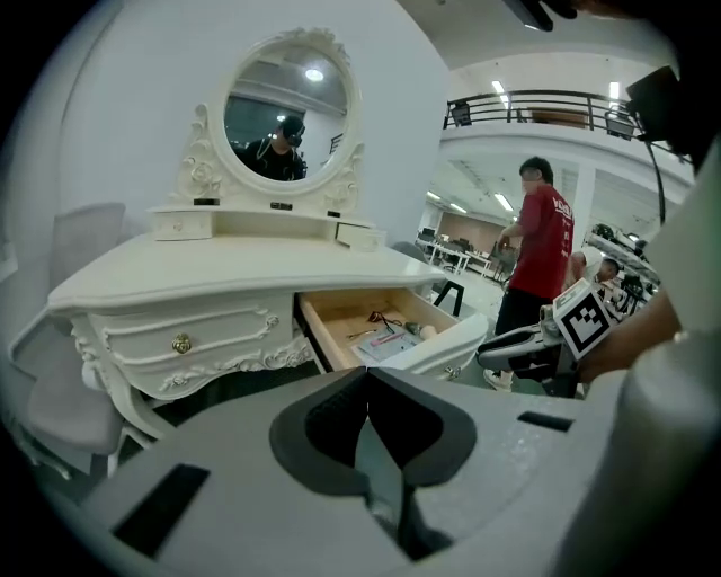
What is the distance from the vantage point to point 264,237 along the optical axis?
50.1 cm

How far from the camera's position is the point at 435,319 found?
43.1cm

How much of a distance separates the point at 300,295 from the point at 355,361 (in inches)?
6.68

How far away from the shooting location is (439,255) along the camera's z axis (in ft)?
18.832

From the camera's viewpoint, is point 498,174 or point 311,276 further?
point 498,174

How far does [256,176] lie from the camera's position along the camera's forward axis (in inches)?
17.74

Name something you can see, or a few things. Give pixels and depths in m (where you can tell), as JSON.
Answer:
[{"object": "red shirt", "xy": [539, 243]}, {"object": "white dressing table", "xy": [224, 271], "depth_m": 0.240}]

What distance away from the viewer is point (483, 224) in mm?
5055

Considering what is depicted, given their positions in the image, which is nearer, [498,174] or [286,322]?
[286,322]

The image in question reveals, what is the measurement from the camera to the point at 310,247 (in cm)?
48.3

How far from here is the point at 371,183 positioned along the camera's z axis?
696 mm

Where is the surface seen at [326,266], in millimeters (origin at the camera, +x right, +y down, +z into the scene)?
(-77, -43, 354)

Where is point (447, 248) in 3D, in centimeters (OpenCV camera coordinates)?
(293.2, -132.4, 543.4)

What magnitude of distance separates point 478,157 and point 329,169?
3.279 meters

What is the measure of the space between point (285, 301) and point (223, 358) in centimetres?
17.0

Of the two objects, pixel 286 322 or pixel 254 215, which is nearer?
pixel 286 322

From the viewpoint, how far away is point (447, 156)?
2465 mm

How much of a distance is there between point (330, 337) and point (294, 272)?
134mm
